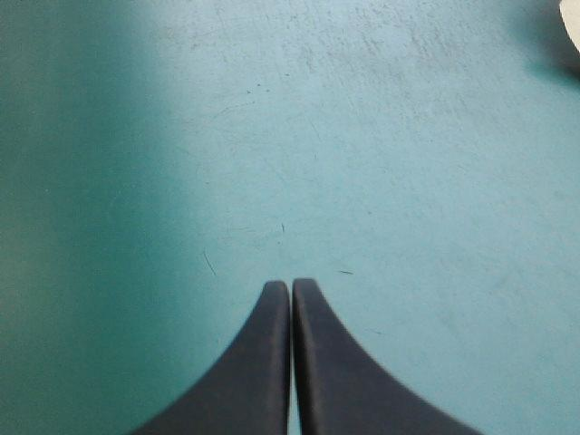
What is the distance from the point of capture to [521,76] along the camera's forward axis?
0.43 meters

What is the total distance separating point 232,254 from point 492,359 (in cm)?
16.7

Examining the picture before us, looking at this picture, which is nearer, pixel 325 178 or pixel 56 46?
pixel 325 178

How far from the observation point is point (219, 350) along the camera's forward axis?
9.99 inches

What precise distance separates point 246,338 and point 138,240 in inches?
8.82

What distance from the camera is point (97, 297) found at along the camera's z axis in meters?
0.27

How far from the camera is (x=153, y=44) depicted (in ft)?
1.37

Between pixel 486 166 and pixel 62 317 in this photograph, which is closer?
pixel 62 317

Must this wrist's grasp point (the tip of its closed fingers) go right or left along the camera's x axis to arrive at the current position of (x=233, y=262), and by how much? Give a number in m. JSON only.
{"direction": "left", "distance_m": 0.036}

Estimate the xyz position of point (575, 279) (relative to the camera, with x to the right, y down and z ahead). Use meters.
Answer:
(0.190, 0.055, 0.297)

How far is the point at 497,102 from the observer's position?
40.1 centimetres

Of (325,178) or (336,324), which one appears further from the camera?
(325,178)

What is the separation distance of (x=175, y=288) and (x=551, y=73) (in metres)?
0.40

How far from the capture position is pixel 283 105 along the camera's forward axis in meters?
0.38

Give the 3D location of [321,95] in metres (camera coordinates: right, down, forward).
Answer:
(0.030, -0.087, 0.392)

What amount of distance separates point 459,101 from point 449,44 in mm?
85

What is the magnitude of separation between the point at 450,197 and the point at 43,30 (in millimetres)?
388

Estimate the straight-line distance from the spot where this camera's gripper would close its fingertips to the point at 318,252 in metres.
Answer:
0.18

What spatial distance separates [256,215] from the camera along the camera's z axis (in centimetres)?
31.1

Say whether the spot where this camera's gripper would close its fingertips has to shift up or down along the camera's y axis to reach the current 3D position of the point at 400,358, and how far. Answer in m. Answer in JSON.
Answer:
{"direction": "down", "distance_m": 0.062}

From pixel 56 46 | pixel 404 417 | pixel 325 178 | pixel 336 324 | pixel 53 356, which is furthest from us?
pixel 56 46

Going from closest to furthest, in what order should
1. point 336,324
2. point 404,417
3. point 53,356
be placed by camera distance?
point 404,417 → point 336,324 → point 53,356

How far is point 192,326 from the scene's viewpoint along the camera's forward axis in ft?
0.86

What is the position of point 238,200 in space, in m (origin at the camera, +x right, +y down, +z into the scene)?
(-0.034, 0.004, 0.317)

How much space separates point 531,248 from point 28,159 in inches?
14.13

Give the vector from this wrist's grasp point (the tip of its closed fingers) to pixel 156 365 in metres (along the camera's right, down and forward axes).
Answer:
(-0.073, 0.062, 0.127)

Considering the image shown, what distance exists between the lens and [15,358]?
244 millimetres
